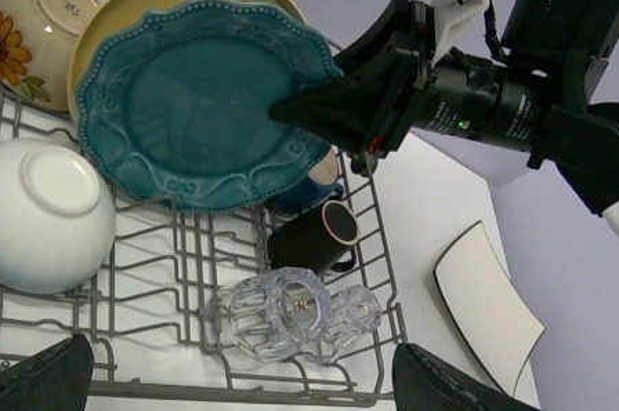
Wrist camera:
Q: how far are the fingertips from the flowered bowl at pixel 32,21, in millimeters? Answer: It's 388 millimeters.
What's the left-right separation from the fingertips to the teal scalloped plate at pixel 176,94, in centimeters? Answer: Close to 6.3 centimeters left.
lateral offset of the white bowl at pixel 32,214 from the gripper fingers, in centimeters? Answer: For the white bowl at pixel 32,214: 14.7 centimeters left.
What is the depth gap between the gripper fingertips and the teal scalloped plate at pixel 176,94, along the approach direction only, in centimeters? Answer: Around 28.9 centimeters forward.
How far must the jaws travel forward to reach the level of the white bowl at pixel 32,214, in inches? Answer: Roughly 7.0 inches.
